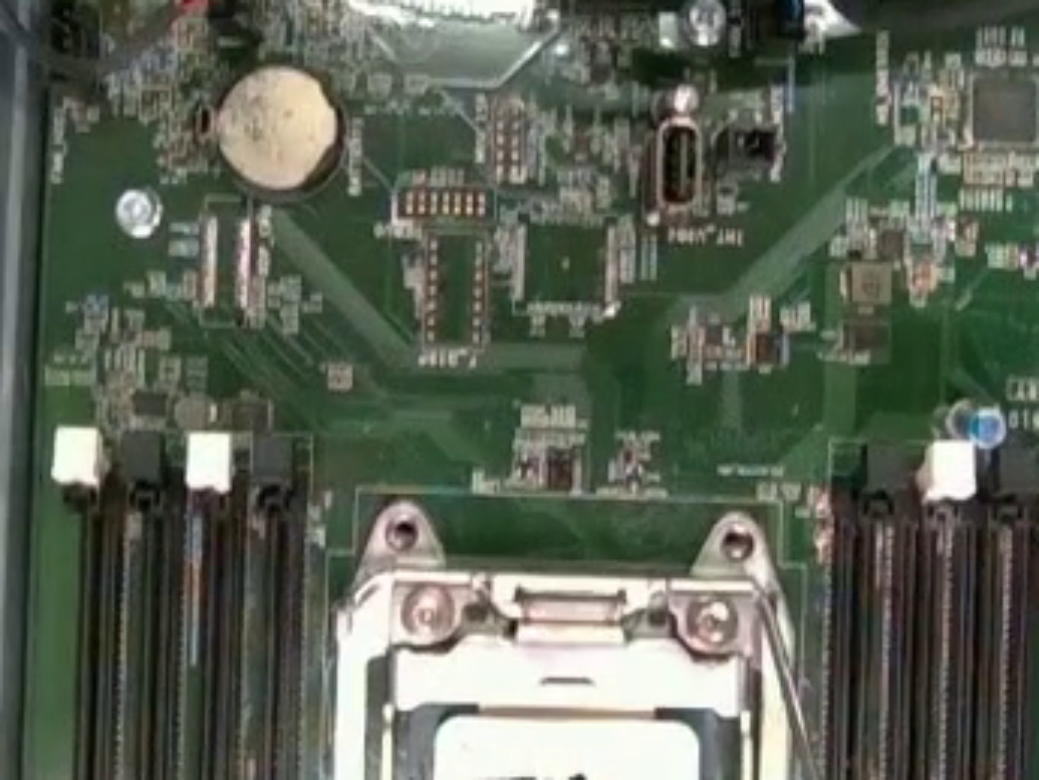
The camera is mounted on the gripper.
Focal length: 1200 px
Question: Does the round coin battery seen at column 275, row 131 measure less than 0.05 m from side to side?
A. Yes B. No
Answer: A

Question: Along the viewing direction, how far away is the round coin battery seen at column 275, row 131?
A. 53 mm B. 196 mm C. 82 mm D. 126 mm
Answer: B

